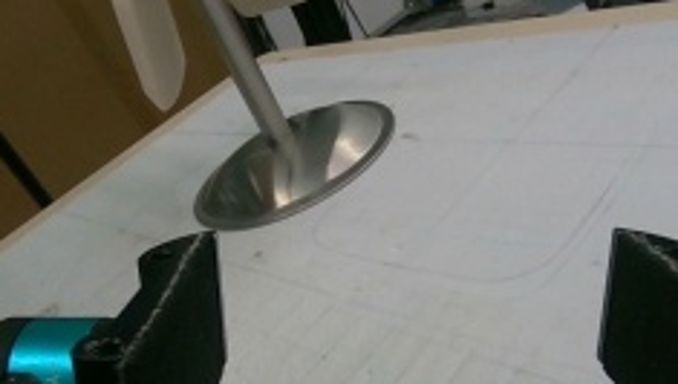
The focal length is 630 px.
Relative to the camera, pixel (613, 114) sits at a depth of thirty-one centimetres.
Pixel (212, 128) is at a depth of fifty-seven centimetres.
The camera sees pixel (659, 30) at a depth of thirty-seven centimetres.
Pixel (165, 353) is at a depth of eight centimetres.
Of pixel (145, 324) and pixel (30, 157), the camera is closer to pixel (145, 324).
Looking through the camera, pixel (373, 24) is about two hundred seventy centimetres away.
